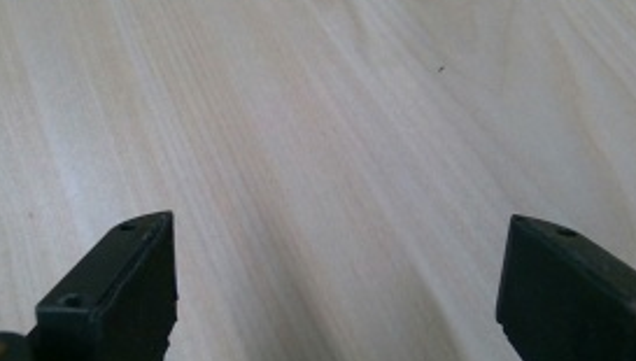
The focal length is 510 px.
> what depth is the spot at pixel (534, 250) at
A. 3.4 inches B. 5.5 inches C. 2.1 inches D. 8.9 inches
A
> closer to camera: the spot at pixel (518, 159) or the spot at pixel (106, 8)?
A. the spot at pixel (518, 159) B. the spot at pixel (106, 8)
A
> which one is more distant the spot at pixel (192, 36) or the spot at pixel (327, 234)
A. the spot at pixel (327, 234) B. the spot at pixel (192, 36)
B
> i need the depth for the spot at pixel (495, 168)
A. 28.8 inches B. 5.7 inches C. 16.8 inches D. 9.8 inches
B
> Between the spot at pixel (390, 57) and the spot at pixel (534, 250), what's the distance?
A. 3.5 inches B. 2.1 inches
A
